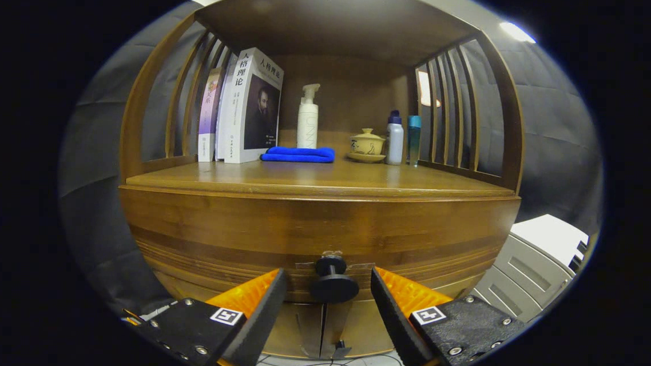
nearest to cam (the folded blue cloth at (298, 155)|the wooden cabinet at (323, 219)): wooden cabinet
nearest to cam (the surface at (234, 143)|the lidded cup at (367, 144)): surface at (234, 143)
nearest to cam (the surface at (270, 107)|the surface at (416, 227)): surface at (416, 227)
nearest to cam (the teal bottle at (413, 136)|the surface at (338, 144)): teal bottle at (413, 136)
nearest to cam (the surface at (447, 104)|the surface at (425, 314)): surface at (425, 314)
distant one of the surface at (218, 143), the white pump bottle at (308, 119): white pump bottle at (308, 119)
real distance the lidded cup at (367, 144) to the folded blue cloth at (298, 155) (inches): 5.4
